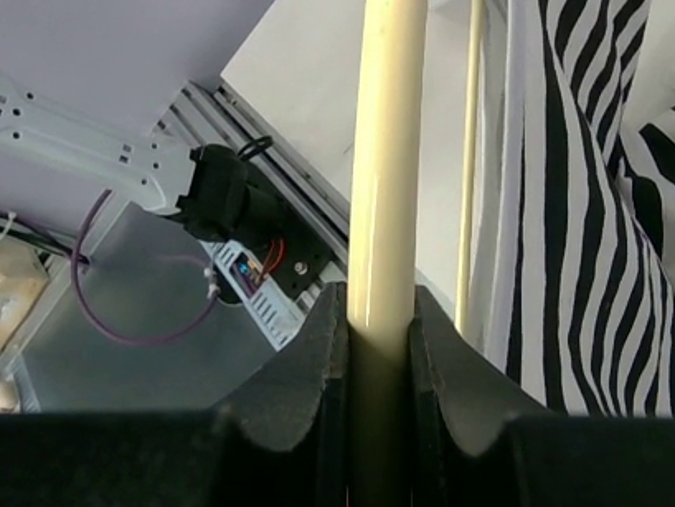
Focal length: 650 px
Operator: depth of pixel (x=27, y=291)
In millimetres, please. Number only.
Robot: 984
Operator: depth of pixel (x=241, y=152)
In millimetres, please. Number only.
Robot: 773
Operator: depth of pixel (x=271, y=118)
In millimetres, please. Number only.
Robot: 806
Operator: depth of pixel (x=375, y=56)
In millimetres, please. Number only.
Robot: 117
